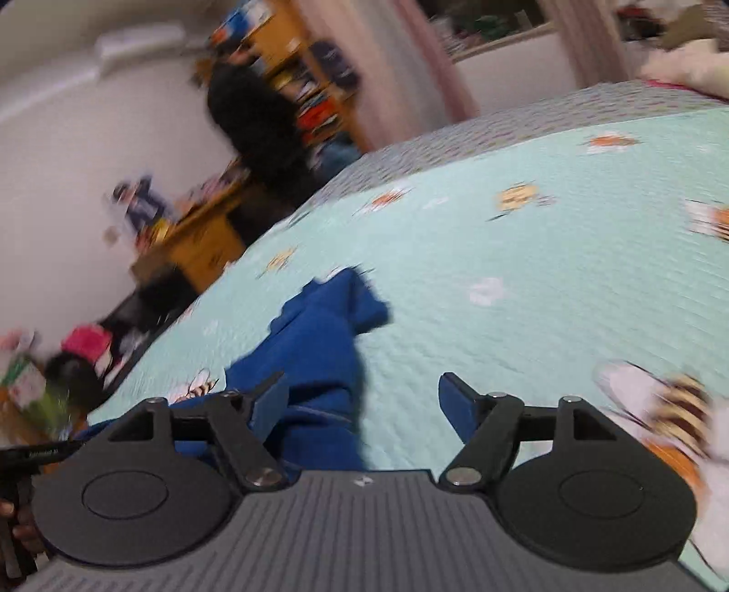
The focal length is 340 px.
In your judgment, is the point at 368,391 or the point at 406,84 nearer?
the point at 368,391

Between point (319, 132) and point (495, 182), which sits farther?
point (319, 132)

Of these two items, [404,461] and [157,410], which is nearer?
[157,410]

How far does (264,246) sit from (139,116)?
180.6 cm

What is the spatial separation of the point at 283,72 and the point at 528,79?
5.867 ft

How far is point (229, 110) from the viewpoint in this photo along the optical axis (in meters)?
1.451

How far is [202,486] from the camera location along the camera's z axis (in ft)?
0.162

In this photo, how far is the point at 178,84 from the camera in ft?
6.596

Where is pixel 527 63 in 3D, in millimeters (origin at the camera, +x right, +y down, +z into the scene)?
(1105, -1593, 1724)

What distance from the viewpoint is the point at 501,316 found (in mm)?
324

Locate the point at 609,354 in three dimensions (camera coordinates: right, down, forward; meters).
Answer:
(0.196, 0.047, 0.220)

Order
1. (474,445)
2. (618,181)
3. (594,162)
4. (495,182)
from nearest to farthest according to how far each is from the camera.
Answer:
(474,445)
(618,181)
(594,162)
(495,182)

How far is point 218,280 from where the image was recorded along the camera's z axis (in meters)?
1.004

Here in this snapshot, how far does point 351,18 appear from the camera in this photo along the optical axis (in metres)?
1.835

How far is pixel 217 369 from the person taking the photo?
1.725ft

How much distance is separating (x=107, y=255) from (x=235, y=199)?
0.856 meters

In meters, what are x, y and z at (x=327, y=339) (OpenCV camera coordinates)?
(-0.041, 0.045, 0.359)

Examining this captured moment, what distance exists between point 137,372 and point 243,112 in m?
1.354

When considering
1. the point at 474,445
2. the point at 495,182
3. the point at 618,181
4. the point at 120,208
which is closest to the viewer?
the point at 474,445

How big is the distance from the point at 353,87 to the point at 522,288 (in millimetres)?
2367

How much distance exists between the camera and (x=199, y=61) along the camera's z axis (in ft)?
6.921

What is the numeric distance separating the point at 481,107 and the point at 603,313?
2355 millimetres

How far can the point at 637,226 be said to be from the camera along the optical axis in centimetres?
31.1
